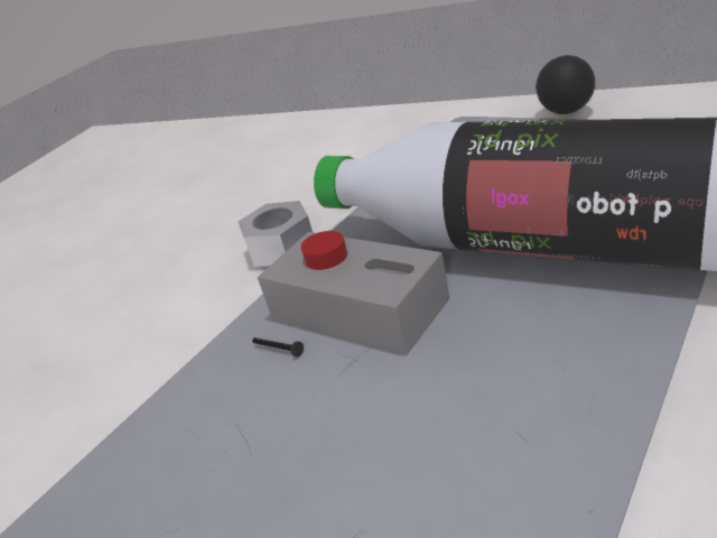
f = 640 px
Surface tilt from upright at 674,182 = 36°
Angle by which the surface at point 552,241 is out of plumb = 17°
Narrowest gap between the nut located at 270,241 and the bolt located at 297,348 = 6.8 cm
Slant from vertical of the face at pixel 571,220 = 6°
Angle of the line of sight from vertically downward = 58°
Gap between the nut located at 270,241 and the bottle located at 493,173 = 0.9 cm
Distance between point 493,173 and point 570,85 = 18.2 cm
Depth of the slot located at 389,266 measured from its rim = 0.5 cm
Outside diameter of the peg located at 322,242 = 2.1 cm
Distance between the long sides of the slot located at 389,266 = 0.9 cm
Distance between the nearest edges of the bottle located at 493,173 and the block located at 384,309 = 1.7 cm
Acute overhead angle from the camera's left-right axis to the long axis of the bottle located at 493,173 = 27°
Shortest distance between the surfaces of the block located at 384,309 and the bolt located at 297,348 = 1.3 cm
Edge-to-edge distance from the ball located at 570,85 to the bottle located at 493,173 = 12.0 cm
